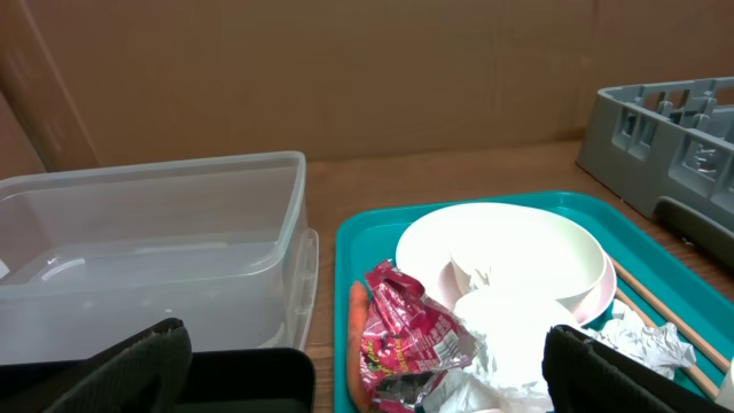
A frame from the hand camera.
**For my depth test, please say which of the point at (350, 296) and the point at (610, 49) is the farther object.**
the point at (610, 49)

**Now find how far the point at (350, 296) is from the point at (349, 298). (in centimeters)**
0.3 cm

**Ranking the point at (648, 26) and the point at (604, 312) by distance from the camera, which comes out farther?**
the point at (648, 26)

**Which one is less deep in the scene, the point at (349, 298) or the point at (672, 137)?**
the point at (349, 298)

